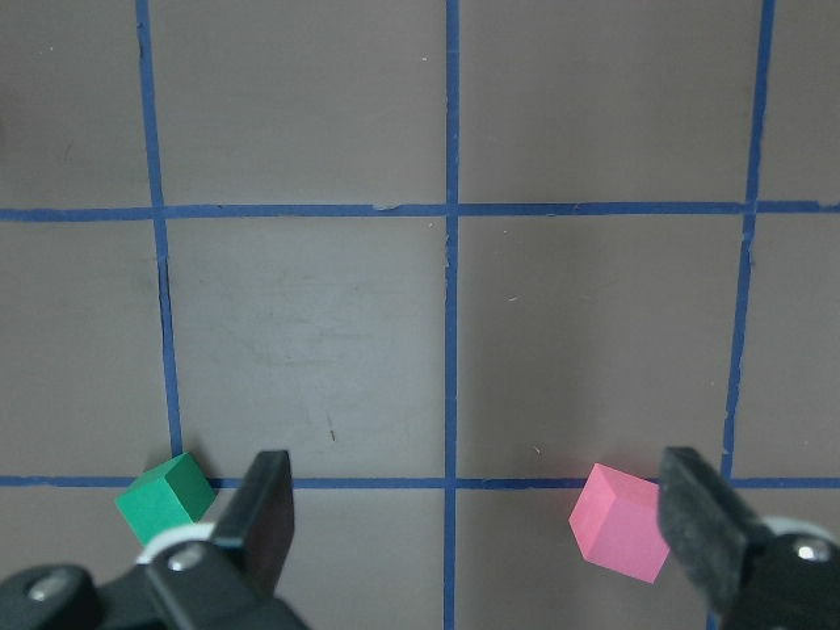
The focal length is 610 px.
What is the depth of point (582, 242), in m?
0.50
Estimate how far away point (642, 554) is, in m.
0.47
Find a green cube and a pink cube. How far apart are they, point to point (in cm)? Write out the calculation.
Green cube: pixel (171, 495), depth: about 48.2 cm
Pink cube: pixel (613, 515), depth: about 46.9 cm
Offset in the image plane: about 34.4 cm
Depth offset = 48.2 - 46.9 = 1.3 cm
Distance = sqrt(offset in the image plane^2 + depth offset^2) = sqrt(34.4^2 + 1.3^2) = 34.4 cm
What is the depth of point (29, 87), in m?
0.48
